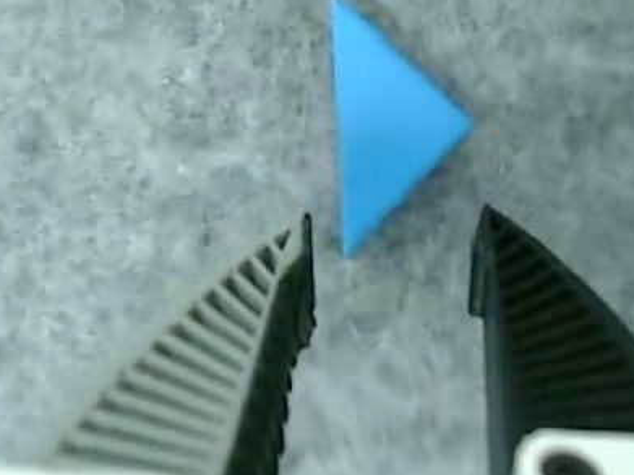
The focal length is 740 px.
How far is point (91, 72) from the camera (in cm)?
13.5
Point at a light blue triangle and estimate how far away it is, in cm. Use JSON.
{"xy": [386, 124], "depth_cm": 12.9}
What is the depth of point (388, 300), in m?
0.137
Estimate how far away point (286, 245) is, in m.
0.114
